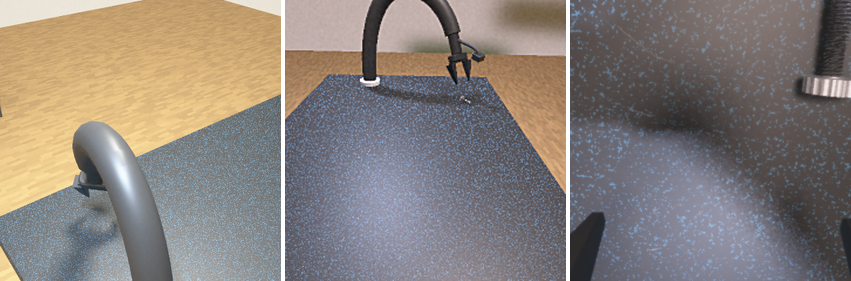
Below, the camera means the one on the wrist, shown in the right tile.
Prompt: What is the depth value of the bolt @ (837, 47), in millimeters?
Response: 144mm

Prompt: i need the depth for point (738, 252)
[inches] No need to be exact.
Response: 7in

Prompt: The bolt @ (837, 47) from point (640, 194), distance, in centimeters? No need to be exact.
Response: 11cm

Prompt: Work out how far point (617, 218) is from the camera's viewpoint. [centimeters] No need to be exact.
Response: 18cm

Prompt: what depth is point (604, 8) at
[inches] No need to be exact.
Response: 6in

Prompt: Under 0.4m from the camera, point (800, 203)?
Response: yes

